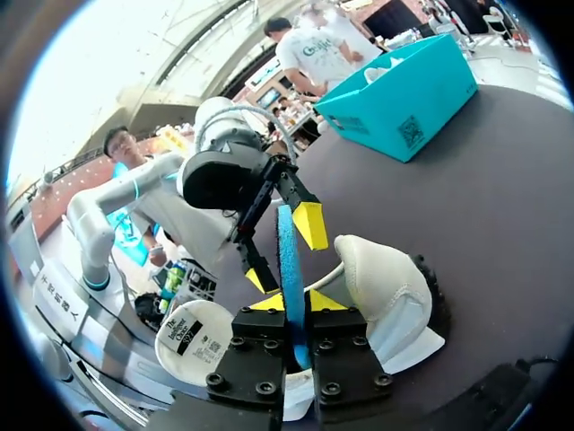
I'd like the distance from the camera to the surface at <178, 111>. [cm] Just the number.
466.4
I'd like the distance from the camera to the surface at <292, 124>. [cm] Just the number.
233.2
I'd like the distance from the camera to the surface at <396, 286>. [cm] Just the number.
9.1
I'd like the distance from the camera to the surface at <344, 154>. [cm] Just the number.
46.6
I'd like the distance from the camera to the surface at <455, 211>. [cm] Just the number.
16.0
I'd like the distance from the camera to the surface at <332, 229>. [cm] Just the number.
32.0
